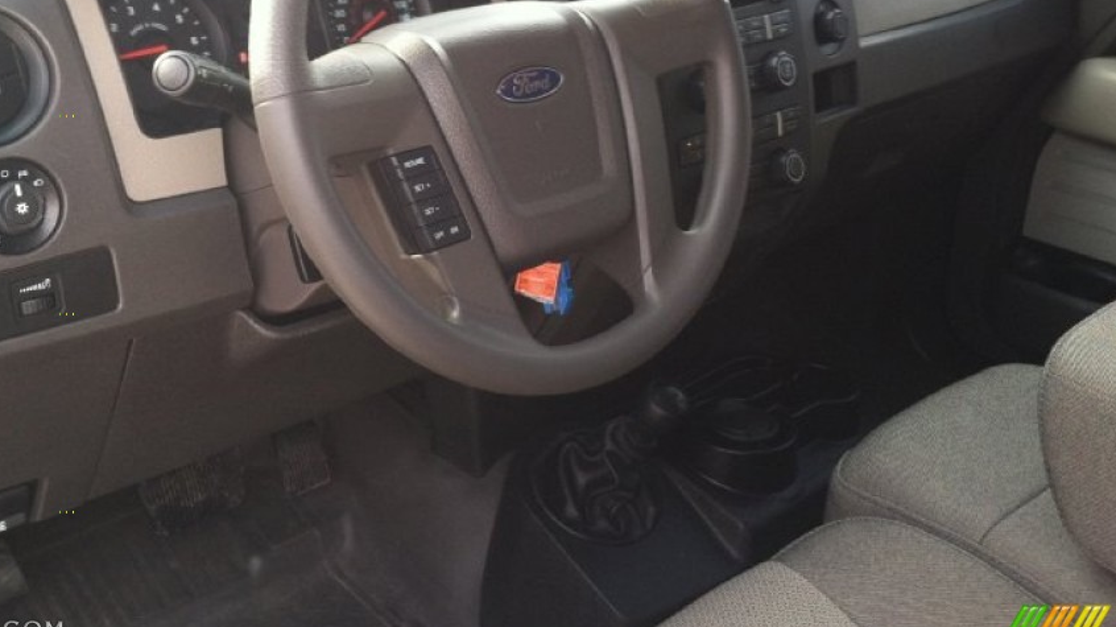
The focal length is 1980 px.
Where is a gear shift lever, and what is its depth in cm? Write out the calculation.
Location: (610, 471)
Opposite edges: (565, 527), (680, 388)
Size in the image = √((680 − 565)² + (527 − 388)²) = 180 px
True size ≈ 16.7 cm
Depth = focal length × true size ÷ size in the image = 1980 × 16.7 ÷ 180 = 183.7 cm
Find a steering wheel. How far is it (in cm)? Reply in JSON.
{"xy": [501, 120], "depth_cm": 142.2}
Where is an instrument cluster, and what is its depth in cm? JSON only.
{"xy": [220, 1], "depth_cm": 155.7}
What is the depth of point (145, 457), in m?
1.64
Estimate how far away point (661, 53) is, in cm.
151.5
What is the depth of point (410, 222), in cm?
137.7
